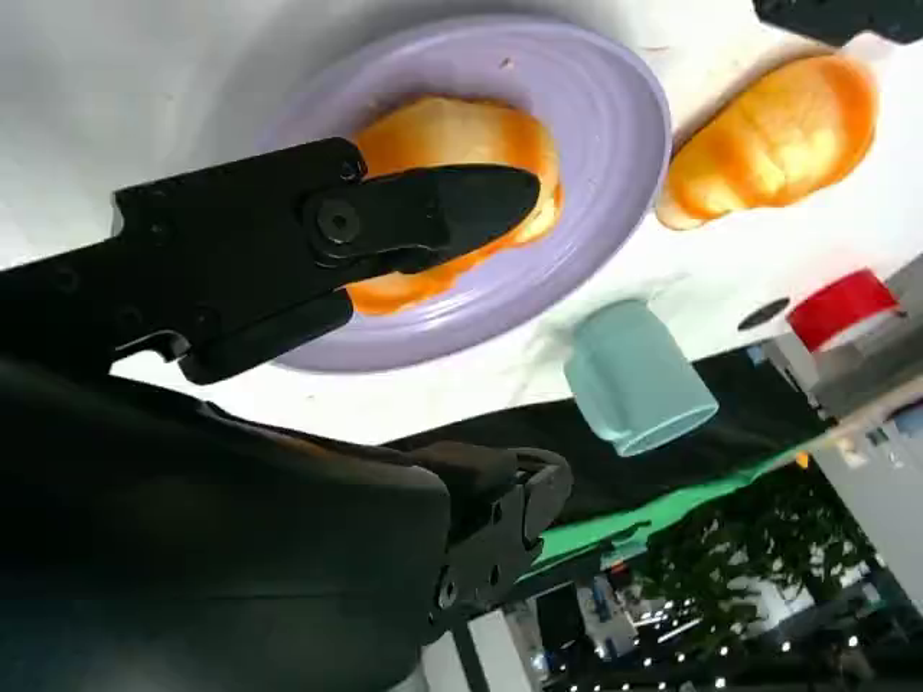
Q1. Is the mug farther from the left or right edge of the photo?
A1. Left

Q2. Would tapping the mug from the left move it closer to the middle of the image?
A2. No

